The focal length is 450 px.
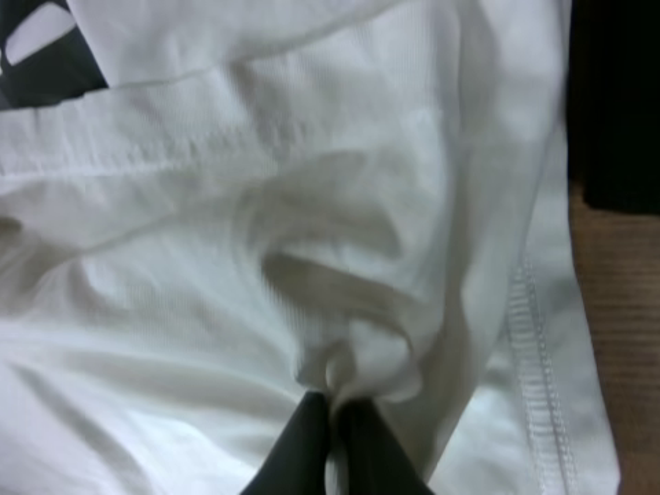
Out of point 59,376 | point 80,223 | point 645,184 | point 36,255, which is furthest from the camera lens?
point 59,376

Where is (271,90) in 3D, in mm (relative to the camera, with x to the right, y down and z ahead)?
(-17, -46, 131)

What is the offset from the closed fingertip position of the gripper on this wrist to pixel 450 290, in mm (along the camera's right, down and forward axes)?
(28, -23, 20)

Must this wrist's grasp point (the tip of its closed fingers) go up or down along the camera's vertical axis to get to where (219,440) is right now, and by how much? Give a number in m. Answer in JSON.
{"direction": "down", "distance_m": 0.060}

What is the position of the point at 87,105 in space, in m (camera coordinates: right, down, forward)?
(-0.085, -0.050, 0.159)

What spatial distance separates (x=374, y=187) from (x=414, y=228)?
17 mm

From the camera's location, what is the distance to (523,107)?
112mm

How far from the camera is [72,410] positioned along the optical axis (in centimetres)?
26.3

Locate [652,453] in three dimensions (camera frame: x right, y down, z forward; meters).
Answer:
(0.105, 0.067, 0.140)

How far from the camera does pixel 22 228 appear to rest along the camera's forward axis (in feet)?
0.667

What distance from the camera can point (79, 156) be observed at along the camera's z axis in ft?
0.556

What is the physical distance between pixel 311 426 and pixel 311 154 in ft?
0.268

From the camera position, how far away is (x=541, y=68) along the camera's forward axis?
0.108m

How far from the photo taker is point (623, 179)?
0.100m

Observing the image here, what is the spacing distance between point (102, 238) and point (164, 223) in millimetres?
38

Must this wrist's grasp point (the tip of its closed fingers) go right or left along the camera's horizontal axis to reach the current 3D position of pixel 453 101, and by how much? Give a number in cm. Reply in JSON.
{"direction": "right", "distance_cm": 3.0}

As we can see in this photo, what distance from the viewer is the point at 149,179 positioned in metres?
0.161

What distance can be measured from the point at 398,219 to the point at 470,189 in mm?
20

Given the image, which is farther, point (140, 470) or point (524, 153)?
point (140, 470)

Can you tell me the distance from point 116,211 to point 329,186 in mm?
95

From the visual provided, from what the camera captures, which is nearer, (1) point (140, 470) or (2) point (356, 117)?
(2) point (356, 117)

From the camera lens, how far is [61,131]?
0.169m

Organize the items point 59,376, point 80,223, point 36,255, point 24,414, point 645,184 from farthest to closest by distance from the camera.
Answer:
point 24,414, point 59,376, point 36,255, point 80,223, point 645,184

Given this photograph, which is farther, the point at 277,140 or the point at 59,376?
the point at 59,376

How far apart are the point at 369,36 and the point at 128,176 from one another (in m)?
0.100

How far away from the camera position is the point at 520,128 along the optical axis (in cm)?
11.3

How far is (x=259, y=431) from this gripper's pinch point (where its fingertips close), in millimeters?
125
